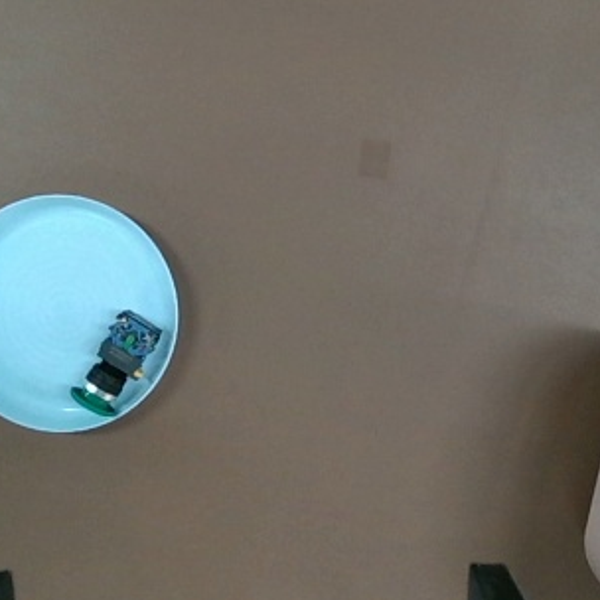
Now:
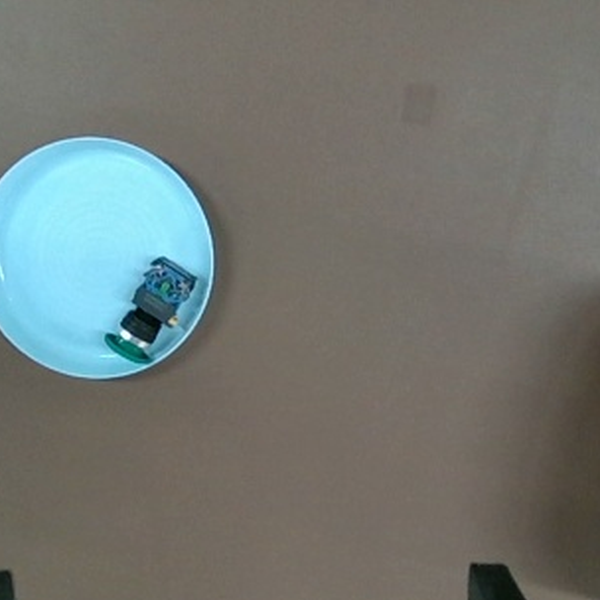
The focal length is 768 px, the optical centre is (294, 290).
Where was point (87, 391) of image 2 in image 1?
[54, 446]
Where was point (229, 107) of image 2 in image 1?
[193, 164]
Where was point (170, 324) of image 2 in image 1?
[136, 376]
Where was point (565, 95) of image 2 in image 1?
[514, 149]
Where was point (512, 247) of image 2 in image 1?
[469, 295]
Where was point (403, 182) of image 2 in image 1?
[362, 234]
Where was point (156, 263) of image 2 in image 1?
[122, 316]
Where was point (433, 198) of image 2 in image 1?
[391, 249]
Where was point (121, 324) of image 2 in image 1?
[87, 378]
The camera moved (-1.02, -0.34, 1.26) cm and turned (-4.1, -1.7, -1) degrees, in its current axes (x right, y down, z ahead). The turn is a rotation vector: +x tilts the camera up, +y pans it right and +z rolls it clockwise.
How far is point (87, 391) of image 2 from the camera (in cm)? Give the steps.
In image 1: (54, 446)
Lens distortion: small
Without the rotation = (54, 446) rotated by (4.1, 1.7, 1) degrees = (79, 384)
Disparity in x = 79 - 87 = -8 px, too small to triangulate
Depth by eye ≈ 61.4 cm
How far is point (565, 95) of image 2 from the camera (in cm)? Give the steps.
In image 1: (514, 149)
Lens distortion: small
Without the rotation = (514, 149) rotated by (4.1, 1.7, 1) degrees = (546, 94)
Disparity in x = 546 - 565 = -19 px
Pixels from centre = 546 - 294 = 252 px
Depth = (focal length · move right - pixels from centre · move ahead) / disparity = (768 · (-1.02) - 252 · 1.26) / (-19) = (-783.36 - 317.52) / (-19) = -1100.88 / (-19) = 57.9 cm
